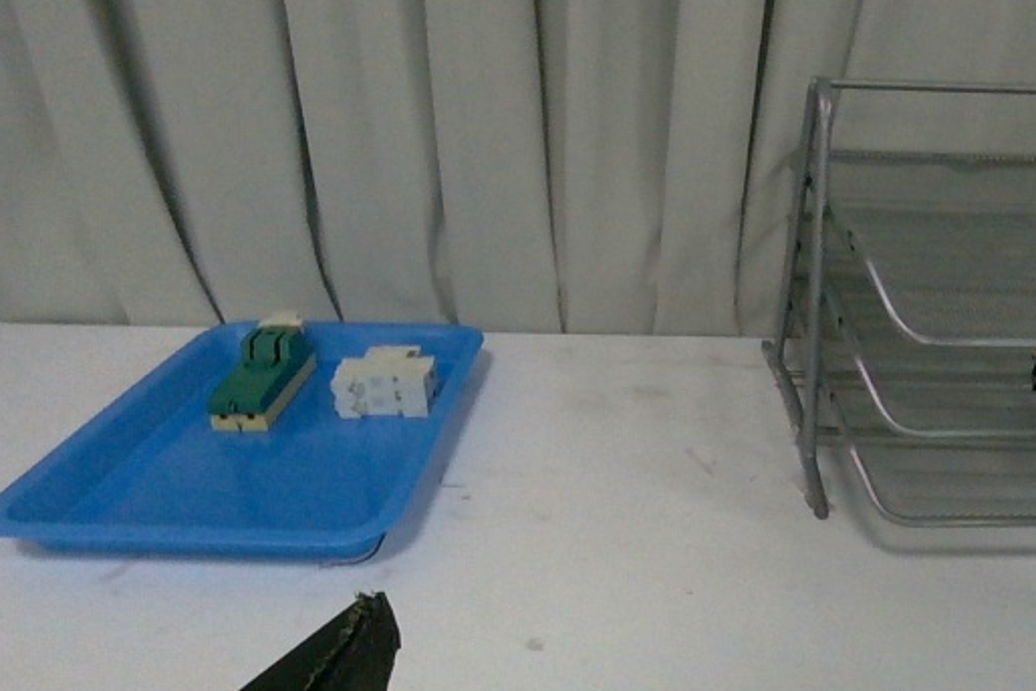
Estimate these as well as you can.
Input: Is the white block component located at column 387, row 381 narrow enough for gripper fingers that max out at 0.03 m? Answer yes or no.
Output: no
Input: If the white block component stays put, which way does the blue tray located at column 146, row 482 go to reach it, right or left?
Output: right
